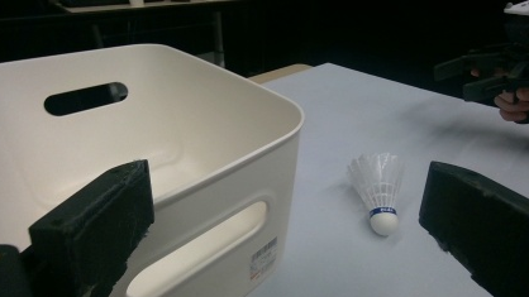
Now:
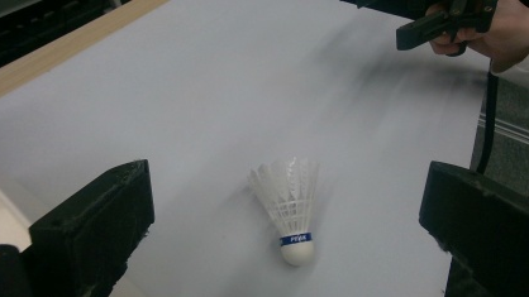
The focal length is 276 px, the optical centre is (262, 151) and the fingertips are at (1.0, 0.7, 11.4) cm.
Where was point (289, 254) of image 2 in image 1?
[375, 223]
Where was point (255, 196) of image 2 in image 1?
[349, 189]
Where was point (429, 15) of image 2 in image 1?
[491, 77]
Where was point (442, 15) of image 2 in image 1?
[502, 78]
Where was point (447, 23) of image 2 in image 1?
[506, 83]
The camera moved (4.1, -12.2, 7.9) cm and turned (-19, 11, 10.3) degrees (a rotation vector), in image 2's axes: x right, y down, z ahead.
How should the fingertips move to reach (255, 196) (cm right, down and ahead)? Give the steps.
Same point in image 1: (349, 189)
Lens distortion: small
Without the rotation = (349, 189) rotated by (19, -11, -10.3) degrees = (291, 86)
Parallax in y = 86 − 196 = -110 px
Pixels from centre = 86 − 151 = -65 px
Depth = (focal length × move down − pixels from centre × move ahead) / parallax = (276 × (-12.2) − (-65) × 7.9) / (-110) = (-3367.2 − (-513.5)) / (-110) = -2853.7 / (-110) = 25.9 cm
Right of the camera = (x − centre x) × depth / focal length = (255 − 262) × 25.9 / 276 = -0.7 cm
Down from the camera = (y − centre y) × depth / focal length = (196 − 151) × 25.9 / 276 = 4.2 cm
Offset = (right, down, depth) − fingertips = (-0.7, 4.2, 25.9) − (1.0, 0.7, 11.4) = (-1.7, 3.5, 14.5) cm
Between the fingers? no
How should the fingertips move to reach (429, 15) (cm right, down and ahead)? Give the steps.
Same point in image 1: (491, 77)
Lens distortion: small
Without the rotation = (491, 77) rotated by (19, -11, -10.3) degrees = (418, -56)
Parallax in y = -56 − 15 = -71 px
Pixels from centre = -56 − 151 = -207 px
Depth = (focal length × move down − pixels from centre × move ahead) / parallax = (276 × (-12.2) − (-207) × 7.9) / (-71) = (-3367.2 − (-1635.3)) / (-71) = -1731.9 / (-71) = 24.4 cm
Right of the camera ≈ 15.0 cm
Down from the camera ≈ -12.2 cm
Offset = (right, down, depth) − fingertips = (15.0, -12.2, 24.4) − (1.0, 0.7, 11.4) = (14.0, -12.9, 13.0) cm
Between the fingers? no
